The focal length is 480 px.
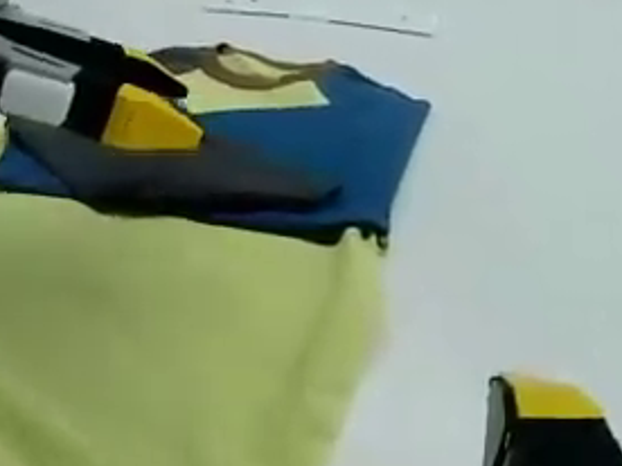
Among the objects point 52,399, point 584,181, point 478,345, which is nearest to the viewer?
point 52,399

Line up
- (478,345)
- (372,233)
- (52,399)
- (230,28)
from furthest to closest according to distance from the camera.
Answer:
(230,28), (372,233), (478,345), (52,399)

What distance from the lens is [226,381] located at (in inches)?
8.25

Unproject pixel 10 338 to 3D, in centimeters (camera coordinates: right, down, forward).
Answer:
(-15.6, 6.3, 21.5)

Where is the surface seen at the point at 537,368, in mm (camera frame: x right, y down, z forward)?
(114, 69, 212)

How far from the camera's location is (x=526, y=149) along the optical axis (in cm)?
33.5

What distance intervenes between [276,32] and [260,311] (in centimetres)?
36.9

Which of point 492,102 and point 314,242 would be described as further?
point 492,102

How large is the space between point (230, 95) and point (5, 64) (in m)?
0.233

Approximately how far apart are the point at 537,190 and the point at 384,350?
0.165 meters

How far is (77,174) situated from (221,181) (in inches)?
4.27

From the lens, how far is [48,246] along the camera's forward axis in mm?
265

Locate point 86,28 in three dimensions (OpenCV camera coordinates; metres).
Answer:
(-0.295, -0.272, 0.543)

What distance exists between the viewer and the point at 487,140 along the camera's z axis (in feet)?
1.127

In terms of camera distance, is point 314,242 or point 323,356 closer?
point 323,356

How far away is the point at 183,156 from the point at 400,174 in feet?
0.492

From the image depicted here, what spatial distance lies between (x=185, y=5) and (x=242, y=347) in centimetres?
52.9

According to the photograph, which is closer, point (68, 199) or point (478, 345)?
point (478, 345)

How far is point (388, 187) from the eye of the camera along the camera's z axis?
0.292 m

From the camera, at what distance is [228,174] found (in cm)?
30.9

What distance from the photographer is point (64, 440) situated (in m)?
0.181

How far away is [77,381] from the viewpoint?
0.203m

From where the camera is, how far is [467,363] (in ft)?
0.711
